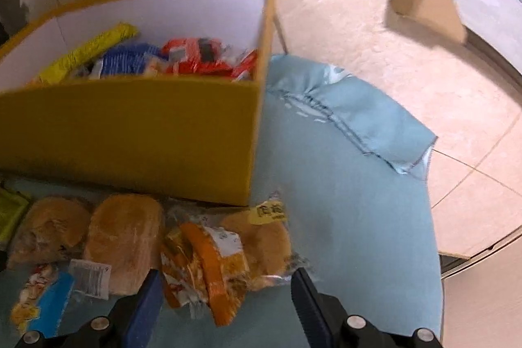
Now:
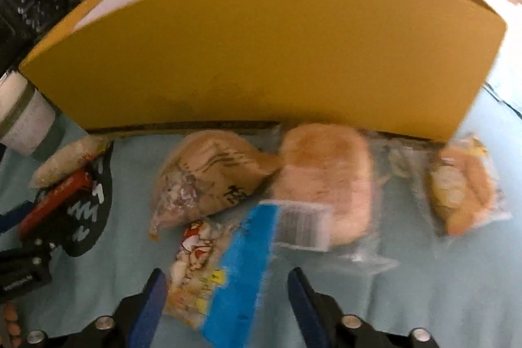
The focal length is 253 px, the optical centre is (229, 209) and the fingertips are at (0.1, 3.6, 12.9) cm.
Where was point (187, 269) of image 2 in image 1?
[28, 297]
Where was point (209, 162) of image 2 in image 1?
[45, 225]
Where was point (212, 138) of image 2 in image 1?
[48, 208]
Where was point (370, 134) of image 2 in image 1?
[166, 199]
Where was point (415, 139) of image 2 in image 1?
[208, 202]
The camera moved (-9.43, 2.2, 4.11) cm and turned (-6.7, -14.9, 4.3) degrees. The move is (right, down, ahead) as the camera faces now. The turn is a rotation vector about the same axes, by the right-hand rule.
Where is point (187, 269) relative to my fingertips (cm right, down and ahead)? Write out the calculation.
Match in image 1: (28, 297)
Lens distortion: too large to triangulate
Estimated depth ≈ 14.0 cm
Right of the camera = (x - centre x) · depth / focal length = (187 - 229) · 14.0 / 253 = -2.3 cm
Down from the camera = (y - centre y) · depth / focal length = (269 - 209) · 14.0 / 253 = 3.3 cm
Offset = (right, down, depth) - fingertips = (-2.3, 3.3, 14.0) - (0.1, 3.6, 12.9) = (-2.4, -0.3, 1.1) cm
Would closing now pinch that exact spot? maybe
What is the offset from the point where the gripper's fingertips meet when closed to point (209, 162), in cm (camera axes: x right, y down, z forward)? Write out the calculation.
Match in image 1: (45, 225)
Lens distortion: too large to triangulate
Estimated depth ≈ 13.8 cm
Right of the camera = (x - centre x) · depth / focal length = (209 - 229) · 13.8 / 253 = -1.1 cm
Down from the camera = (y - centre y) · depth / focal length = (162 - 209) · 13.8 / 253 = -2.6 cm
Offset = (right, down, depth) - fingertips = (-1.1, -2.6, 13.8) - (0.1, 3.6, 12.9) = (-1.2, -6.2, 0.9) cm
Would closing now pinch that exact spot? no
